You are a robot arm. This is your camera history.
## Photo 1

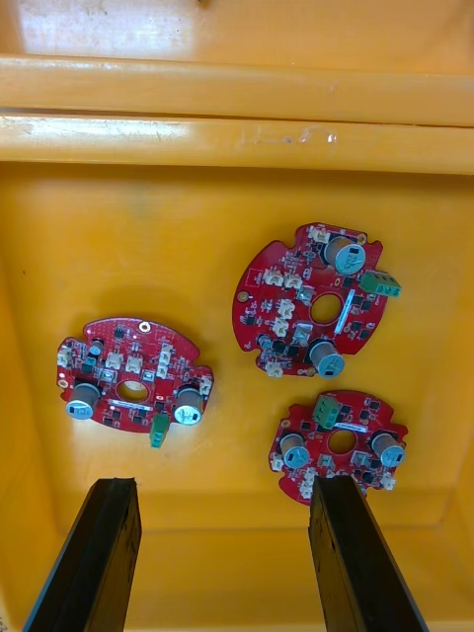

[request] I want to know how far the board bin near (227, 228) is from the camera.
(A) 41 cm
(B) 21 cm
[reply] B
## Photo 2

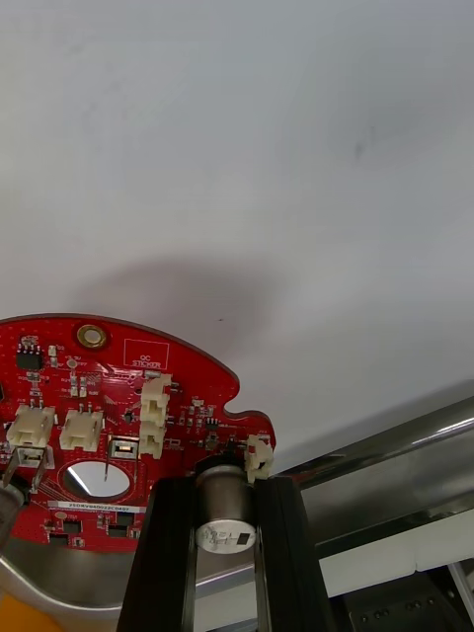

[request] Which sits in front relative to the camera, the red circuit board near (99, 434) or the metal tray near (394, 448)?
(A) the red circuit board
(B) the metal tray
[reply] A
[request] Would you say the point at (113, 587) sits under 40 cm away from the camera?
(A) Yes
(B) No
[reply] A
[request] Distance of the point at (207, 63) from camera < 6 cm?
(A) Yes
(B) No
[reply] B
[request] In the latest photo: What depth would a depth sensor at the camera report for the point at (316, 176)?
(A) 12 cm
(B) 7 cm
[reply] A
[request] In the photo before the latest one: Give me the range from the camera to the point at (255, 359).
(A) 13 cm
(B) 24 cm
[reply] B
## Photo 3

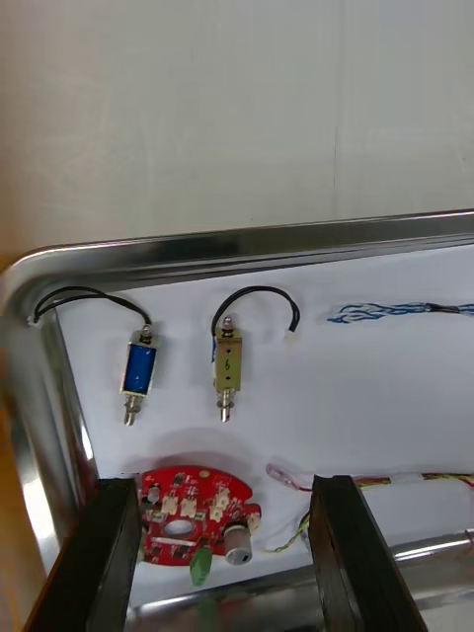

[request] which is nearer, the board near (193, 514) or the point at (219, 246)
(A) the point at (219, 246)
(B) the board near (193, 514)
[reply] A
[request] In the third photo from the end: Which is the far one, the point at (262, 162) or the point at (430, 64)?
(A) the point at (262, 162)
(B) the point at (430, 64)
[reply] B
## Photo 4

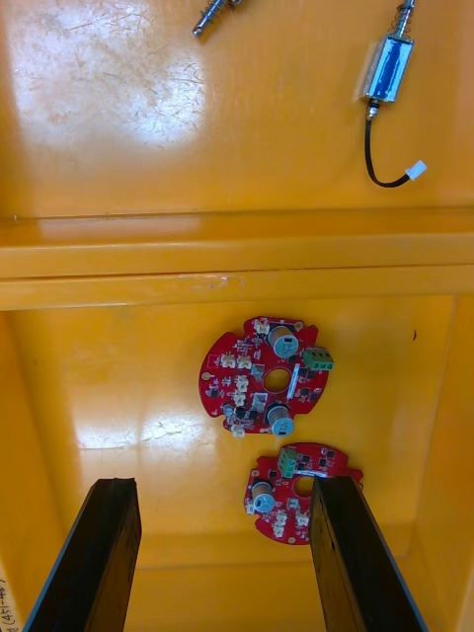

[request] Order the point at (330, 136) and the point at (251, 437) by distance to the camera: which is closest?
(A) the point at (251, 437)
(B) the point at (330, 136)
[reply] B
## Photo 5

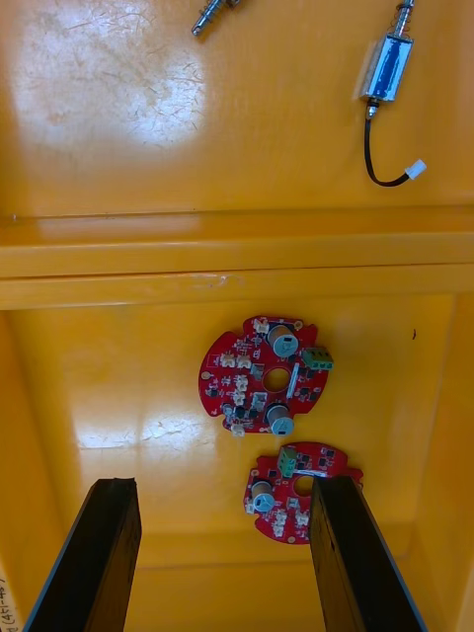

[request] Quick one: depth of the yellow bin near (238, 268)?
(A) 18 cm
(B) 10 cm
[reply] A
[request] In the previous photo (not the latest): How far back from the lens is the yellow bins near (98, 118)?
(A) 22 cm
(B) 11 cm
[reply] A
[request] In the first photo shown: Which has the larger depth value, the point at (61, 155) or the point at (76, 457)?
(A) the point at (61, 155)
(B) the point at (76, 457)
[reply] B
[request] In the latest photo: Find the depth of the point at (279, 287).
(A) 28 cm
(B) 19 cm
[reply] B
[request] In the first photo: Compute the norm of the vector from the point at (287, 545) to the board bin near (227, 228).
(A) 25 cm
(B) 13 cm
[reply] A
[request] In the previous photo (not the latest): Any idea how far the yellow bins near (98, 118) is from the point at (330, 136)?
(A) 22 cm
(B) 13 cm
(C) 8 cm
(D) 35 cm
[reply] B
